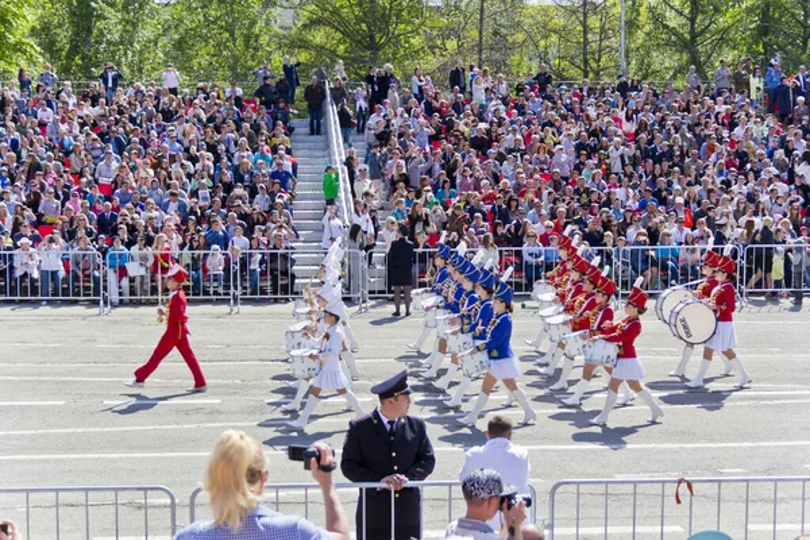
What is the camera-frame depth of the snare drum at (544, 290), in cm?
1971.1
